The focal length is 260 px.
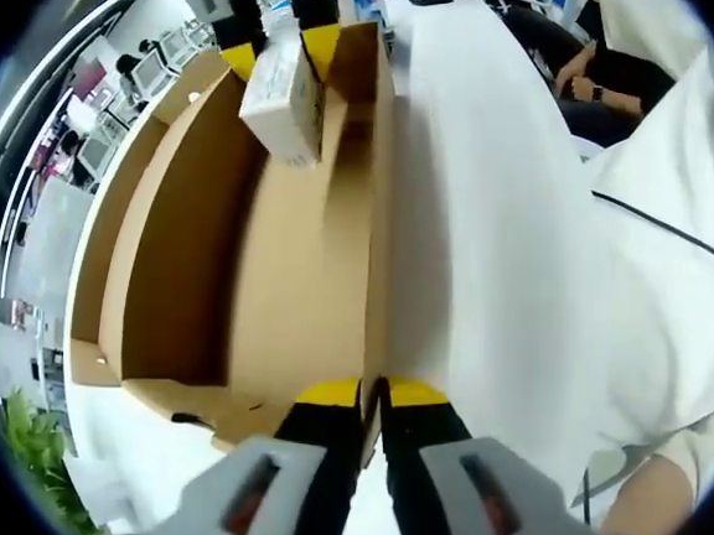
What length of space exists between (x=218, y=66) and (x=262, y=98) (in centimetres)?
17.5

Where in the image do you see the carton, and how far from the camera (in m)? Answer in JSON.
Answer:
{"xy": [284, 102], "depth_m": 0.096}

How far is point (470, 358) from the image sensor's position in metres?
0.15

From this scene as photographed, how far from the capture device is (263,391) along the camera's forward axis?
168mm

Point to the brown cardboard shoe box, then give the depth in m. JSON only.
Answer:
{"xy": [299, 297], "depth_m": 0.183}

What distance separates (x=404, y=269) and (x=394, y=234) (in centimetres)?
2.7

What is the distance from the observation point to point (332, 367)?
0.534 feet

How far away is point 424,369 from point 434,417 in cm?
8.3

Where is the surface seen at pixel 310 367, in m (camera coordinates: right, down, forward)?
(-0.032, 0.067, 0.166)

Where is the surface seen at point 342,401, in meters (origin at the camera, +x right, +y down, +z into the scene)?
(-0.006, 0.049, 0.087)

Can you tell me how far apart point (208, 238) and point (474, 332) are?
21.0 cm

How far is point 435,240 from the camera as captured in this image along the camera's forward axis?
0.573 feet

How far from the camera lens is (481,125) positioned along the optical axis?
0.630 ft

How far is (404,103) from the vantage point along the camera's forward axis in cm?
22.1

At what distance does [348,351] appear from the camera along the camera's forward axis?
164mm

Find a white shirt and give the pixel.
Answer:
[683,260]

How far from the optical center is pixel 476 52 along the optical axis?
0.745 ft

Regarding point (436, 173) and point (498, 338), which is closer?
point (498, 338)

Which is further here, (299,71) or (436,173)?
(436,173)

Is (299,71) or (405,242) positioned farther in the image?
(405,242)

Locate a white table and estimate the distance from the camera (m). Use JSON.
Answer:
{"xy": [485, 211], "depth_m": 0.171}
